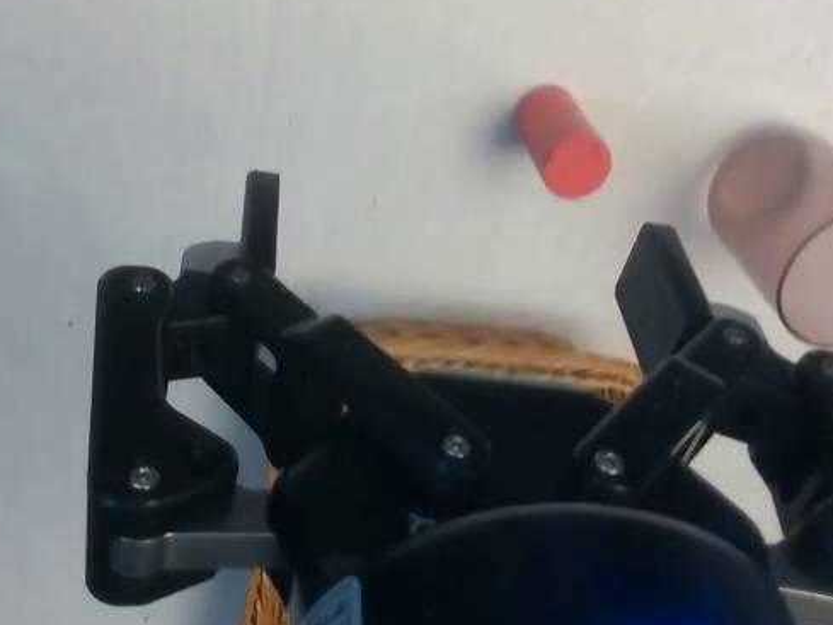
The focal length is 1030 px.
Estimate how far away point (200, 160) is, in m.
0.490
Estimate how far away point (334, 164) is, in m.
0.495
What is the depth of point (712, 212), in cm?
51.5
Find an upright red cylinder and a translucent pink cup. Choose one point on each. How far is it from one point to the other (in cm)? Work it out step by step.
Upright red cylinder: pixel (559, 140), depth: about 43.4 cm
Translucent pink cup: pixel (777, 205), depth: about 47.1 cm
Difference in the image plane: about 10.9 cm
Depth difference = 47.1 - 43.4 = 3.7 cm
Total distance = sqrt(difference in the image plane^2 + depth difference^2) = sqrt(10.9^2 + 3.7^2) = 11.5 cm
